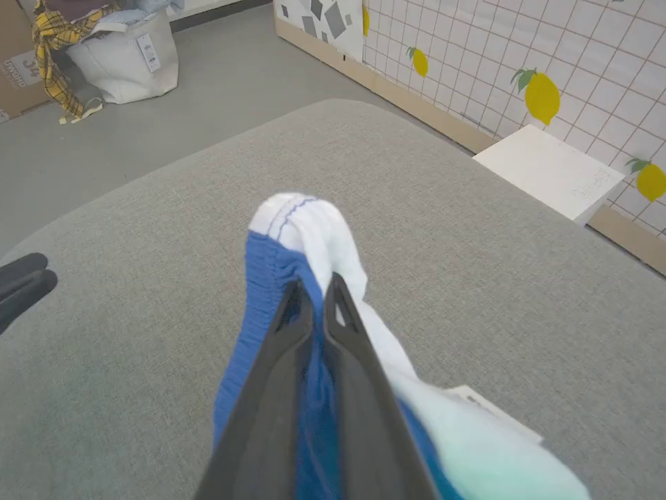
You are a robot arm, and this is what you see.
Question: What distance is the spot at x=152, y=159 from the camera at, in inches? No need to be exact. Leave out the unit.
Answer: 39

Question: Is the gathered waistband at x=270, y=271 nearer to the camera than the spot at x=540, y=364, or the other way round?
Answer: gathered waistband at x=270, y=271

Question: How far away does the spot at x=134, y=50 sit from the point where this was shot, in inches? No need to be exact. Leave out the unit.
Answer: 42

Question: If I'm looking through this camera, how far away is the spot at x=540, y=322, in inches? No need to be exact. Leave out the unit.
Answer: 10

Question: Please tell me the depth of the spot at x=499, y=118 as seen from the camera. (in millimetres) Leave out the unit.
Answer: 843

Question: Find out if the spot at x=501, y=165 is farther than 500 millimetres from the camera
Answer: Yes.

